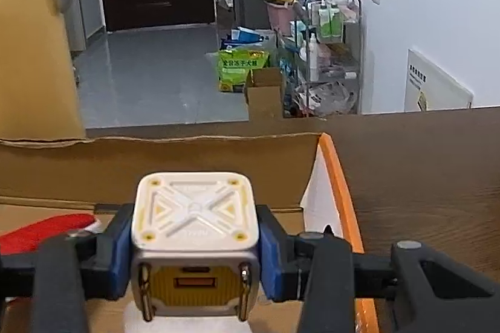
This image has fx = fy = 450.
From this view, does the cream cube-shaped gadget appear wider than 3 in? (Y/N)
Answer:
N
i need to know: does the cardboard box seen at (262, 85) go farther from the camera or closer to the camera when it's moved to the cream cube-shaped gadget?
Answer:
closer
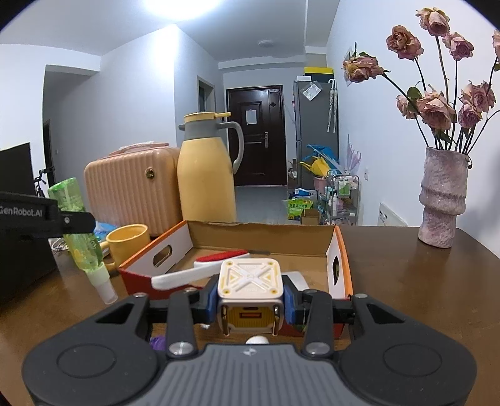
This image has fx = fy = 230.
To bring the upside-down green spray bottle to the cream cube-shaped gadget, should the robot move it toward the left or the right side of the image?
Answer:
right
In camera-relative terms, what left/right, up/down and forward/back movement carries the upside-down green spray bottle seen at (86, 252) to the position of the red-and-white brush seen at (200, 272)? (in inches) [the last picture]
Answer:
right 3.2, down 1.4, forward 4.9
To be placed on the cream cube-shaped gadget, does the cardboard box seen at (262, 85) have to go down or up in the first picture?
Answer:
down
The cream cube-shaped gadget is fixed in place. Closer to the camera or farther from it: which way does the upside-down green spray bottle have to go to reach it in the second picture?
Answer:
closer
